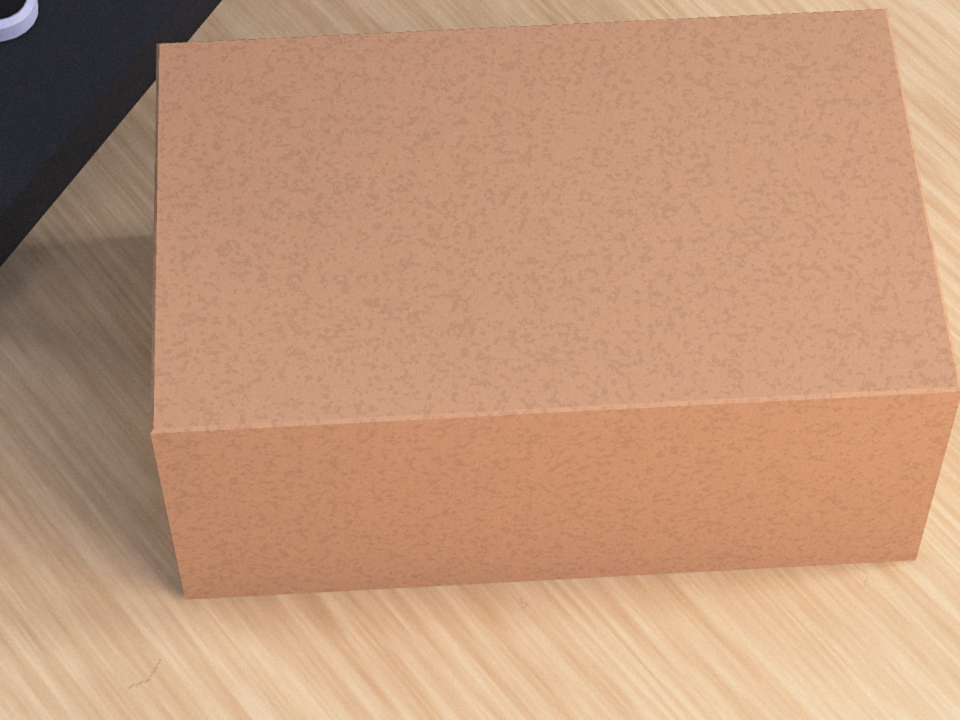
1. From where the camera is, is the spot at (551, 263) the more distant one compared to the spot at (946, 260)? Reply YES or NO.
NO
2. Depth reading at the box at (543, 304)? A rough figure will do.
589 mm
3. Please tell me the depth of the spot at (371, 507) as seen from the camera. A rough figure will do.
603 mm
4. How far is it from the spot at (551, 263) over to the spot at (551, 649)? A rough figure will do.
99 mm
